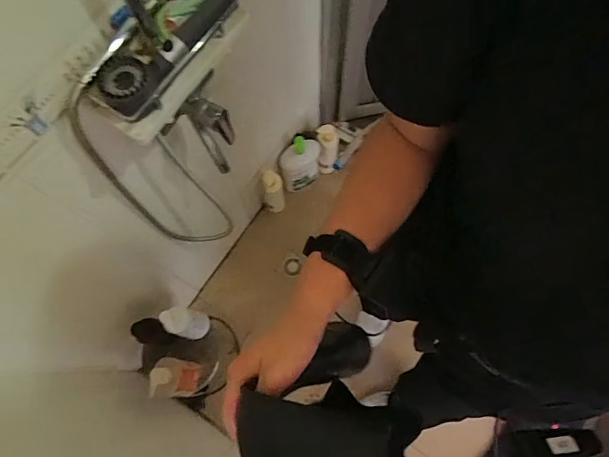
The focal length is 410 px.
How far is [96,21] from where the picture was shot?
0.581 m

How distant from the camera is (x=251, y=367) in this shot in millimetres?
384

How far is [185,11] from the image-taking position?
0.587 meters

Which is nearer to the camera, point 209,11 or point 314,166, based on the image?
point 209,11

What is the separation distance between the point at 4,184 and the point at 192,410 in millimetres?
995

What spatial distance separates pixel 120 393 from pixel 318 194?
97.9 cm

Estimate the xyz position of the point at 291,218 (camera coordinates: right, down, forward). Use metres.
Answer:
(-0.050, -0.039, 1.656)

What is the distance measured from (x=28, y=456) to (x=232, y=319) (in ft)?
2.607

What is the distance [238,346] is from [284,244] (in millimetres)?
420

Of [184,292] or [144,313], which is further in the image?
[184,292]

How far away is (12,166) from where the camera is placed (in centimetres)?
58.7

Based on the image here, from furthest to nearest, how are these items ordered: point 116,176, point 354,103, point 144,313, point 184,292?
1. point 354,103
2. point 184,292
3. point 144,313
4. point 116,176

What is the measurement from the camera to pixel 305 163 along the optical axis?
151.3 cm

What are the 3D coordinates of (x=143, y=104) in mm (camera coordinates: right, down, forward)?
(-221, -170, 563)

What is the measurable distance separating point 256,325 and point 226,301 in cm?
14.3

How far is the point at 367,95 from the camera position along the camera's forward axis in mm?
1655

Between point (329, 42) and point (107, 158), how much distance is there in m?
0.891

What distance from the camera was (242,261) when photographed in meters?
1.595

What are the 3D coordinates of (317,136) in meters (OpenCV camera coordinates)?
(0.045, -0.328, 1.475)

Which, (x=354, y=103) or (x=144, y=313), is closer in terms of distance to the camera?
(x=144, y=313)

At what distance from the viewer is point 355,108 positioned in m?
1.693

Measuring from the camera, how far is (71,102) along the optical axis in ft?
1.909

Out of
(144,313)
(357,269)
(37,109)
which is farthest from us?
(144,313)
